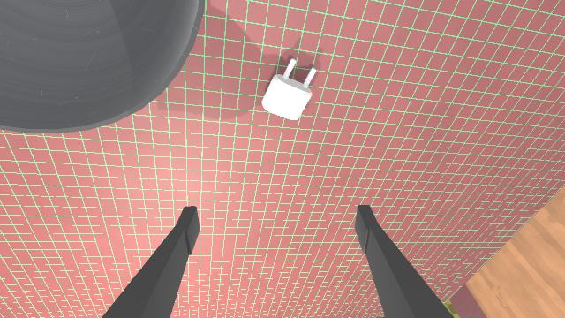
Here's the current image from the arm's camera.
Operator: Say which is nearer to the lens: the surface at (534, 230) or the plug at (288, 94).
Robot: plug at (288, 94)
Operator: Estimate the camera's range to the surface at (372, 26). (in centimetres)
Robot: 23.8
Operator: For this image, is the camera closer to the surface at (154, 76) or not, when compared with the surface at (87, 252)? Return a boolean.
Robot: True
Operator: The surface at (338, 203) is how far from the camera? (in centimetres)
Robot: 36.6
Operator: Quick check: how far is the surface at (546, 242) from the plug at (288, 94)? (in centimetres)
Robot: 61.5
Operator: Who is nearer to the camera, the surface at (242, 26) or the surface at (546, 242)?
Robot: surface at (242, 26)
